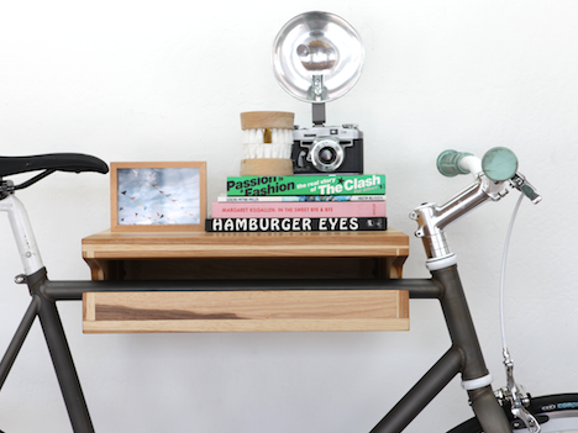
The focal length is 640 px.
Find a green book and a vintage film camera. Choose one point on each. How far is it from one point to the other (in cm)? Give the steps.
Green book: at (305, 185), depth ~ 91.2 cm
Vintage film camera: at (320, 82), depth ~ 98.9 cm
Offset in the image plane ~ 16.6 cm
Depth offset = 98.9 - 91.2 = 7.7 cm
Straight-line distance = sqrt(offset in the image plane**2 + depth offset**2) = sqrt(16.6**2 + 7.7**2) = 18.3 cm
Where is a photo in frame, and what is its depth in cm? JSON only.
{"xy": [158, 196], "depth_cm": 97.8}
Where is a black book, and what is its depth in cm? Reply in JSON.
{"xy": [295, 225], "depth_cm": 89.5}
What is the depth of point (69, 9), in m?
1.097
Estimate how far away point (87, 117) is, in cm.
110.8
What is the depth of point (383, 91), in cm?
110.2
